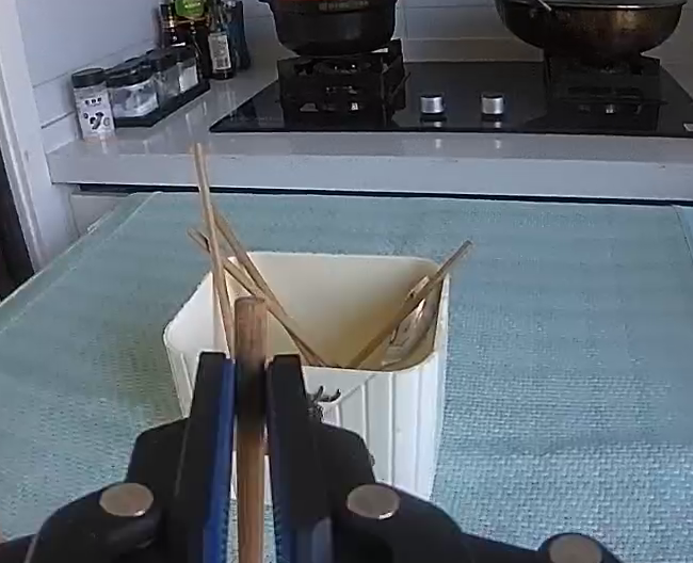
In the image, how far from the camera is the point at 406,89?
1073mm

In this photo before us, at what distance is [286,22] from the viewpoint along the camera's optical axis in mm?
1000

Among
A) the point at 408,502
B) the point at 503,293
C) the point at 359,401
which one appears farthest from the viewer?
the point at 503,293

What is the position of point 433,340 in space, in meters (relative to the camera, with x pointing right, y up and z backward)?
(0.049, -0.034, -0.367)

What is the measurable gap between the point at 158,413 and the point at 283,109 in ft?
2.09

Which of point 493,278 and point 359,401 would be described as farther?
point 493,278

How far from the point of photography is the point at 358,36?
39.14 inches

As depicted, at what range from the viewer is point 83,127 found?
3.143 ft

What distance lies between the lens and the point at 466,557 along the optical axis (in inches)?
2.95

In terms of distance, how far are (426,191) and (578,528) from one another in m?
0.51

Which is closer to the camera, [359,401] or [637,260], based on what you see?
[359,401]

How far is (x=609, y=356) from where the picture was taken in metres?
0.52

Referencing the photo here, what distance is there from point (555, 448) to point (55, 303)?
51.5cm

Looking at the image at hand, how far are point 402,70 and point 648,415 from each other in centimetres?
82.9

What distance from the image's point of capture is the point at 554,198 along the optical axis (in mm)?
772

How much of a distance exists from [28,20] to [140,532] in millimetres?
982

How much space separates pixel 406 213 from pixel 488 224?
103 mm

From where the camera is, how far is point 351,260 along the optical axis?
1.483 ft

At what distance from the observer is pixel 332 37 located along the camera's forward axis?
0.99 meters

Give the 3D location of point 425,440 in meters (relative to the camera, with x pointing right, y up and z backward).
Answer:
(0.047, -0.093, -0.373)

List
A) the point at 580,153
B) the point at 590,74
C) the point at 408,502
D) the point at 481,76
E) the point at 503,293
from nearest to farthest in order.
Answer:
1. the point at 408,502
2. the point at 503,293
3. the point at 580,153
4. the point at 590,74
5. the point at 481,76

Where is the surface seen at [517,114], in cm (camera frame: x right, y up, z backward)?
(25.1, 23.2, -90.0)

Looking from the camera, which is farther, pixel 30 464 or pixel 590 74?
pixel 590 74
